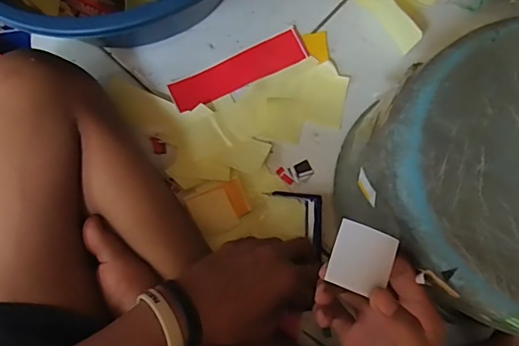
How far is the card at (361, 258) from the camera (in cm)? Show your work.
Opposite edges: (372, 228), (350, 293)
Real size ≈ 4.5 cm
Size in pixels = √((372 − 350)² + (293 − 228)²) = 69 px
Focal length ≈ 460 px
Distance from the camera = focal length × real size / size in pixels = 460 × 4.5 / 69 = 30.0 cm
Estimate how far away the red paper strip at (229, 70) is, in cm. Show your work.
Opposite edges: (173, 101), (303, 42)
Real size ≈ 16.1 cm
Size in pixels = √((303 − 173)² + (101 − 42)²) = 143 px
Distance from the camera = focal length × real size / size in pixels = 460 × 16.1 / 143 = 51.8 cm
